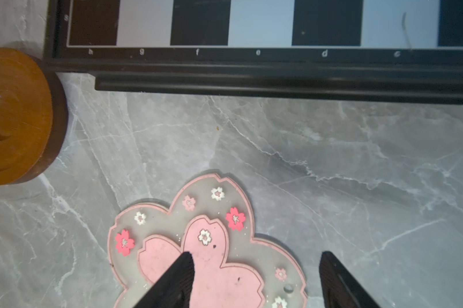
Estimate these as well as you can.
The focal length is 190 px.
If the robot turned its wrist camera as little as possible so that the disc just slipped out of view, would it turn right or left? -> Right.
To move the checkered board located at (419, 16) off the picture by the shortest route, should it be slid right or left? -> Right.
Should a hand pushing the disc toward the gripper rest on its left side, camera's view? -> Yes.
